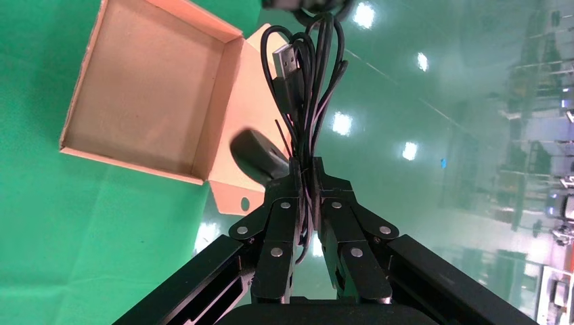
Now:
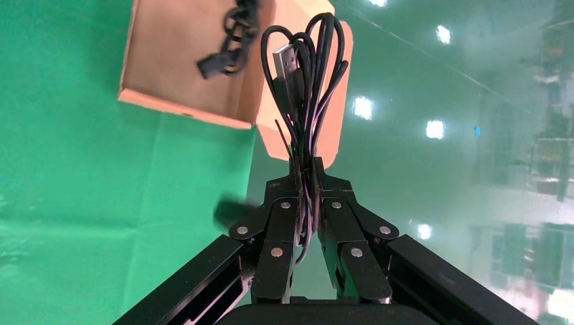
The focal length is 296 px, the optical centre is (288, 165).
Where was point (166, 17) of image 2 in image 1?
[123, 65]
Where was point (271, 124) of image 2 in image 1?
[224, 179]
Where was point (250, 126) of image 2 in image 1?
[201, 182]
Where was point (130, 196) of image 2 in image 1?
[66, 250]
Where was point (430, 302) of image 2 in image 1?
on the gripper
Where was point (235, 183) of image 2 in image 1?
[183, 235]
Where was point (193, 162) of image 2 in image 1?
[140, 213]
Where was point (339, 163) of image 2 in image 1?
hidden
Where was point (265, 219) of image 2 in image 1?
on the gripper
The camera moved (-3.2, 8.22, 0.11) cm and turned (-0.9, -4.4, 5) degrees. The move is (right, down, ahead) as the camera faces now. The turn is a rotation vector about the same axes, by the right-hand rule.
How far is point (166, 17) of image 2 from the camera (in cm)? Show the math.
Match in image 1: (123, 65)
Lens distortion: small
Corrected for the turn = (123, 65) rotated by (0.9, 4.4, -5) degrees = (143, 77)
Parallax in y = 77 - 17 = 60 px
Pixels from centre = 77 - 165 = -88 px
Depth = (focal length × move down - pixels from centre × move ahead) / parallax = (296 × 8.22 - (-88) × 0.11) / 60 = (2433.12 - (-9.68)) / 60 = 2442.8 / 60 = 40.7 cm
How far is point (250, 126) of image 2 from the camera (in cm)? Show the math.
Match in image 1: (201, 182)
Lens distortion: small
Corrected for the turn = (201, 182) rotated by (0.9, 4.4, -5) degrees = (227, 183)
Parallax in y = 183 - 126 = 57 px
Pixels from centre = 183 - 165 = 18 px
Depth = (focal length × move down - pixels from centre × move ahead) / parallax = (296 × 8.22 - 18 × 0.11) / 57 = (2433.12 - 1.98) / 57 = 2431.14 / 57 = 42.7 cm
